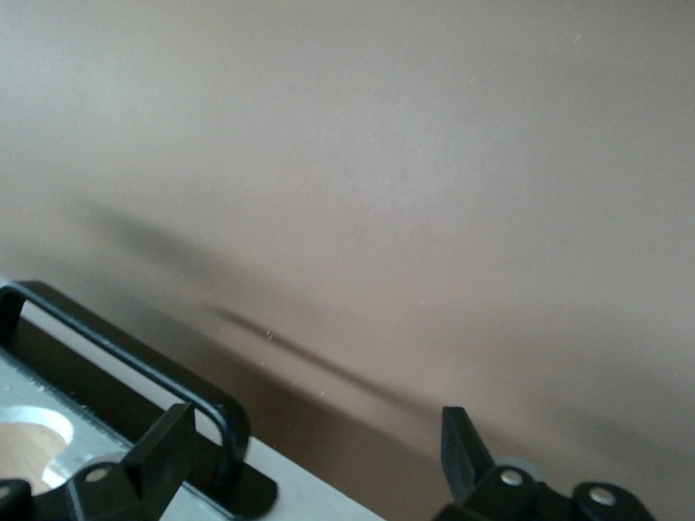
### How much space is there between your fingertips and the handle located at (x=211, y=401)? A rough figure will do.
Around 5 cm to the handle located at (x=211, y=401).

